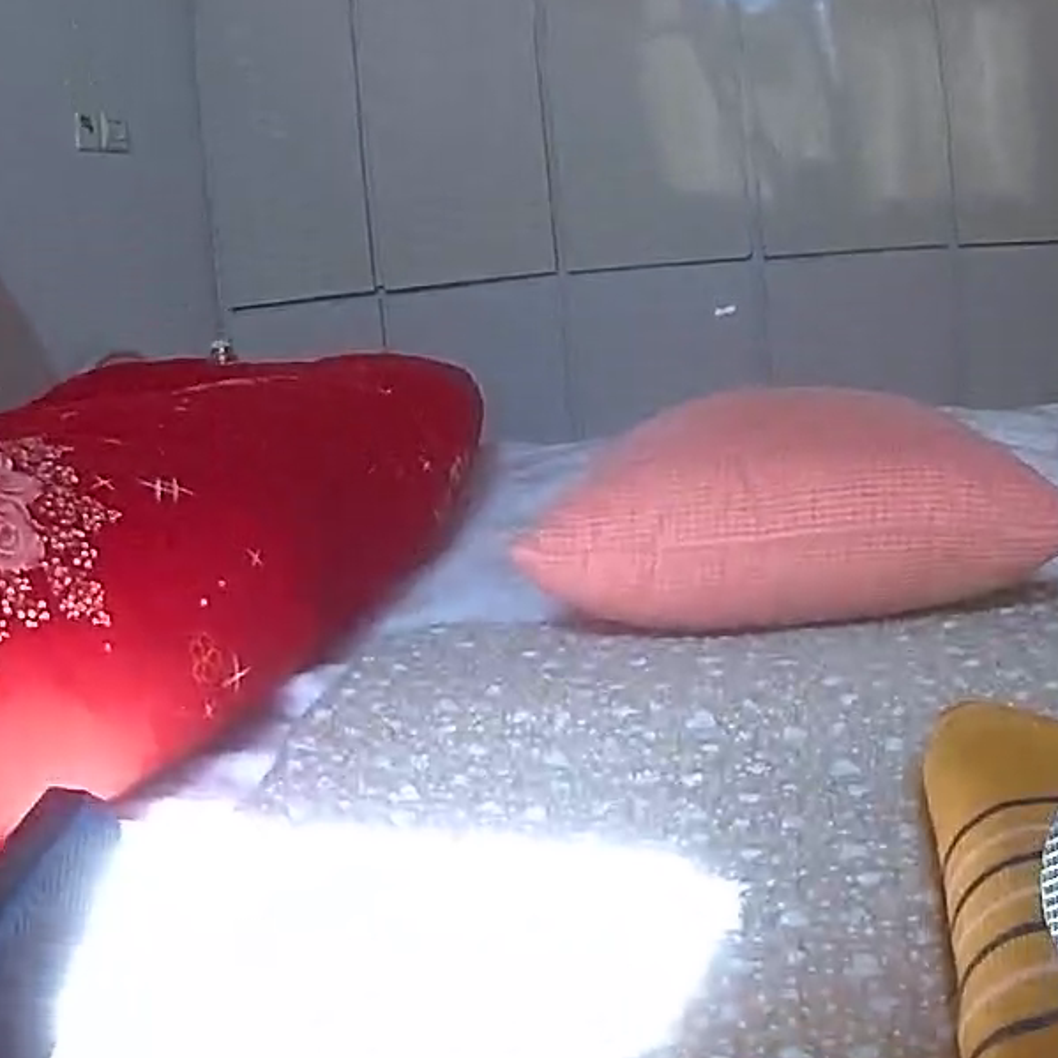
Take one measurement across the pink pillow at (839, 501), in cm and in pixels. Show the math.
Real size ≈ 38.4 cm
Edge pixels: (523, 530), (1053, 483)
Apparent size = √((1053 - 523)² + (530 - 483)²) = 532 px
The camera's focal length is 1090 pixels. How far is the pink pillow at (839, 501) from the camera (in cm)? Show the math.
Distance from the camera = focal length × real size / apparent size = 1090 × 38.4 / 532 = 78.7 cm
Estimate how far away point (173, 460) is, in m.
0.74
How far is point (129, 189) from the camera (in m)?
2.13
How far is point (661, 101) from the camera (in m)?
2.24
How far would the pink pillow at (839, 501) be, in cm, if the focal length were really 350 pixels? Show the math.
Distance from the camera = focal length × real size / apparent size = 350 × 38.4 / 532 = 25.3 cm
